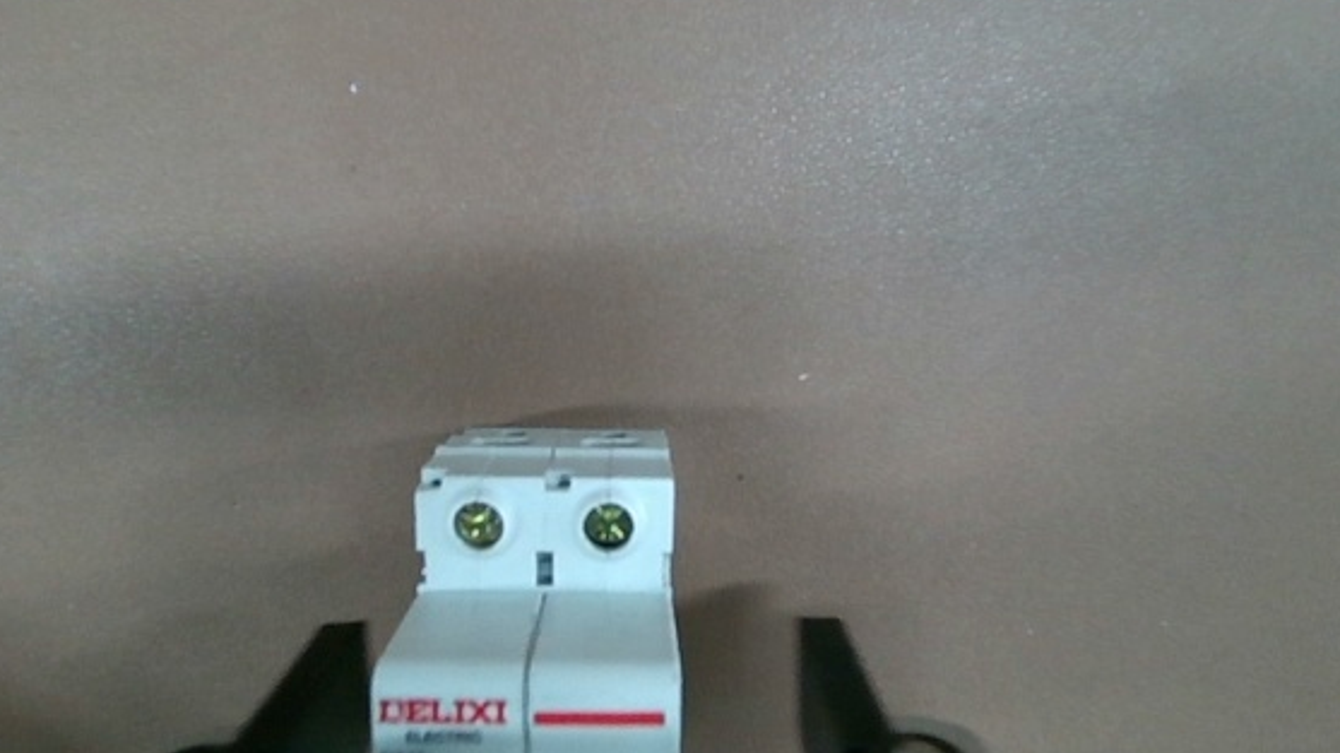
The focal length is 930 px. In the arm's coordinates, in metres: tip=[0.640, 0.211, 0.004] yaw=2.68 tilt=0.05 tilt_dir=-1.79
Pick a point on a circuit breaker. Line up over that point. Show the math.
Circuit breaker: at (528, 672)
Going straight down, the gripper lands at: (581, 653)
Gap right in the picture ≈ -0.002 m
Gap up in the picture ≈ 0.020 m (measured in the arm's xy plane; from this camera angle, the point appears below the landing spot)
Picture right, in the arm's axes = (cos(yaw), sin(yaw)) = (cos(2.68), sin(2.68)) = (-0.895, 0.445)
Picture up, in the arm's axes = (-sin(yaw), cos(yaw)) = (-0.445, -0.895)
Move = gap right · picture right + gap up · picture up = -0.002 · (-0.895, 0.445) + 0.020 · (-0.445, -0.895) = (-0.007, -0.019) m
Target = tip + move = (0.640, 0.211) + (-0.007, -0.019) = (0.633, 0.192) m
Length of the move = √((-0.007)² + (-0.019)²) = 0.02025 m
Lined up to begin with (within 0.02 m)? 0.02025 ≥ 0.02, so no
